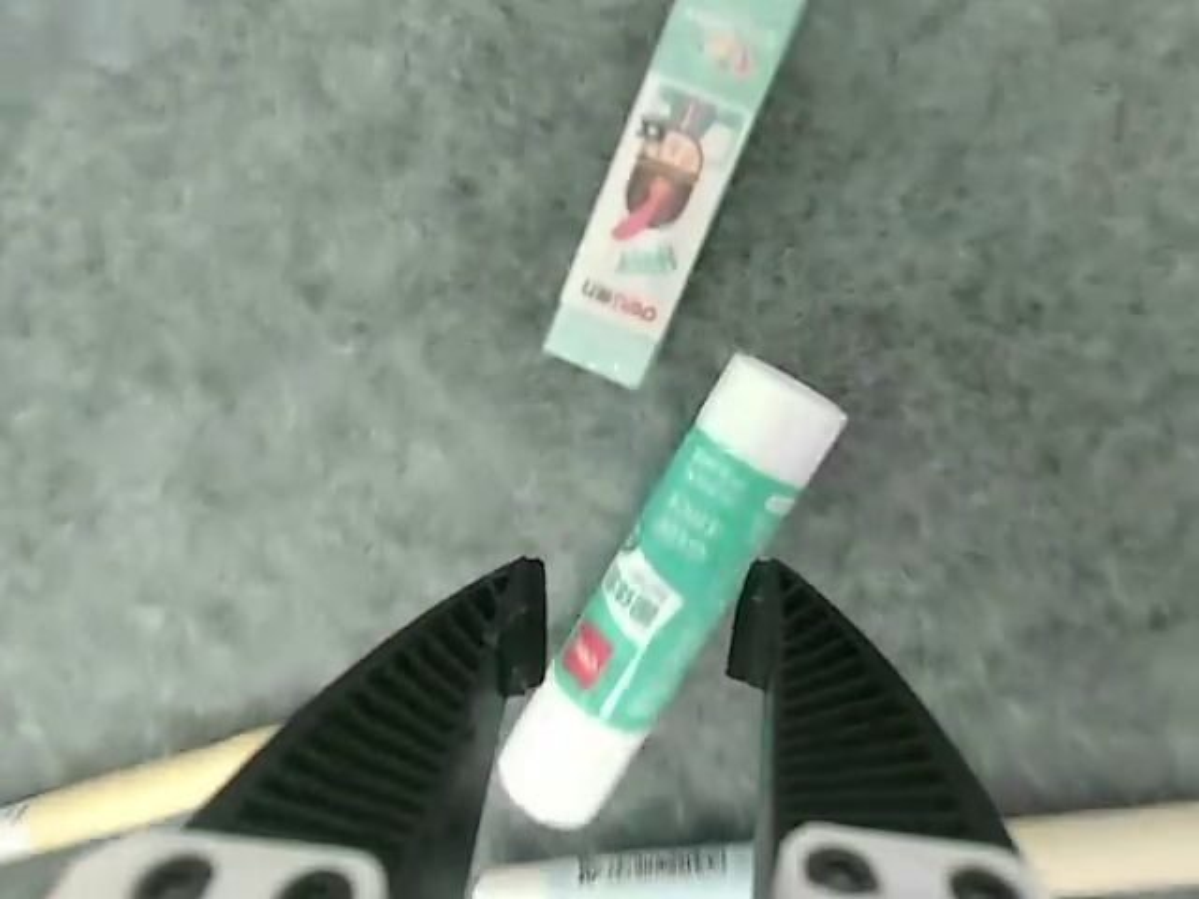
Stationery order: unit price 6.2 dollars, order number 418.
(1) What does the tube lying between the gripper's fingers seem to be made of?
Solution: It seems to be made of plastic.
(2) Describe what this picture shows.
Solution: A gripper with two dark ribbed fingers is over a green-and-white glue stick on a mottled grey surface, with a narrow printed packet and some pale stick-shaped items nearby.
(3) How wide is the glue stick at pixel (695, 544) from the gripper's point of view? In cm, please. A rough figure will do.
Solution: approx. 2 centimetres
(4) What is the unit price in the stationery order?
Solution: The unit price is 6.2 dollars.
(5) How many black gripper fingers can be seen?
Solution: Two fingers
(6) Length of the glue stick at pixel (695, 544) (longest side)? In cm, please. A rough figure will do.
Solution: approx. 8 centimetres
